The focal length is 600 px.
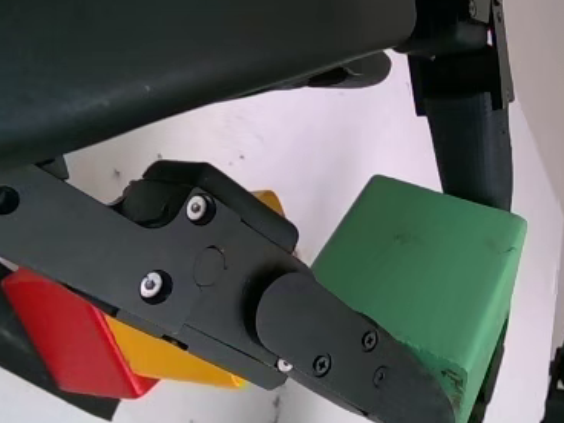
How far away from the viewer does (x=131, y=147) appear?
0.268 metres

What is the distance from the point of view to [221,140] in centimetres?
31.0

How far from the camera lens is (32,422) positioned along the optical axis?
0.240 meters

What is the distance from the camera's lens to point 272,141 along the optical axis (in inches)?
13.55

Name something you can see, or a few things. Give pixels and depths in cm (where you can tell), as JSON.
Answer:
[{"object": "red block", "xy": [68, 333], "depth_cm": 22.2}, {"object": "green block", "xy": [437, 278]}]

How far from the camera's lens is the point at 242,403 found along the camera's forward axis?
1.099 feet

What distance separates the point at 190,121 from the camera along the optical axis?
0.963ft
